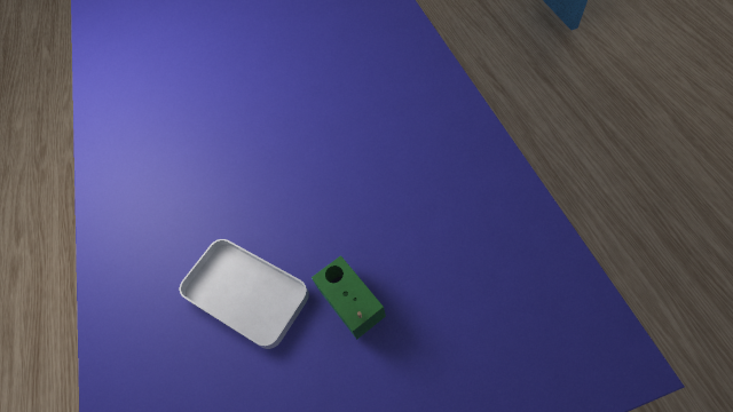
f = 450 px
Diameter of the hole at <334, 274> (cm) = 3.1 centimetres
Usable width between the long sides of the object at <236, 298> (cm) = 11.8 centimetres
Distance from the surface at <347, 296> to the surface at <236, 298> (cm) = 21.1 centimetres
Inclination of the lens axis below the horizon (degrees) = 59°
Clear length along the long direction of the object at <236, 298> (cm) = 20.6 centimetres
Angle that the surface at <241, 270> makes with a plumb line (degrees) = 90°
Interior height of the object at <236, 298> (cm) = 1.8 centimetres
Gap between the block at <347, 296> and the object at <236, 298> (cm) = 1.6 centimetres
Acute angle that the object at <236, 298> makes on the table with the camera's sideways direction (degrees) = 30°
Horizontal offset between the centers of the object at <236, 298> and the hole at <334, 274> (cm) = 16.6 centimetres
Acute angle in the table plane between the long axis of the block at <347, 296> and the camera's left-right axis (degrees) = 52°
